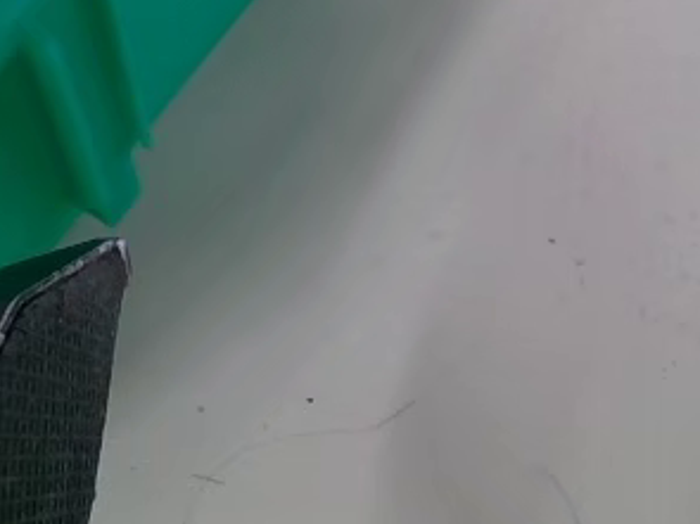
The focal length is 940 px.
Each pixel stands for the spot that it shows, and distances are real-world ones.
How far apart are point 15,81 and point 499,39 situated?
120mm

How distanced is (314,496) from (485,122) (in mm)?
87

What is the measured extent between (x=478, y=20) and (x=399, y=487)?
0.11 metres

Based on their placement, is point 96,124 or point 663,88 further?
point 663,88

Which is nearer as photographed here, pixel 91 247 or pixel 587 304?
pixel 91 247

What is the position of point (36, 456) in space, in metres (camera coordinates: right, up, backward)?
(-0.025, -0.015, -0.074)

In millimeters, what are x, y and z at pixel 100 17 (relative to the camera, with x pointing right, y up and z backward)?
(-36, 36, -133)

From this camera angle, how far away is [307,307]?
0.589ft

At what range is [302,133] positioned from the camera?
195 mm

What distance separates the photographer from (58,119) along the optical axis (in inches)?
5.31

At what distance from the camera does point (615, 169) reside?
200mm

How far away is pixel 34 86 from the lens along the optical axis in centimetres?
12.9

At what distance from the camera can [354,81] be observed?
20.2cm

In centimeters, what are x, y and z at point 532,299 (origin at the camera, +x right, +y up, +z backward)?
(3.5, -0.7, -18.5)

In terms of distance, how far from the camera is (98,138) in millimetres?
151

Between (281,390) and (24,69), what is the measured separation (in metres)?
0.07

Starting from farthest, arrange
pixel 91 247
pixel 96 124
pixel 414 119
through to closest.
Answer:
pixel 414 119
pixel 96 124
pixel 91 247

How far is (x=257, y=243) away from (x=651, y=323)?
78 mm

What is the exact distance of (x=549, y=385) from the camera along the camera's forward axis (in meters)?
0.18

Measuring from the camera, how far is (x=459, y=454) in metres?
0.17

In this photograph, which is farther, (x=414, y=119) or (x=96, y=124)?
(x=414, y=119)

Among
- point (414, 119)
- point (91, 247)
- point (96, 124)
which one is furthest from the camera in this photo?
point (414, 119)

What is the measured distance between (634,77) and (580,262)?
0.164 feet
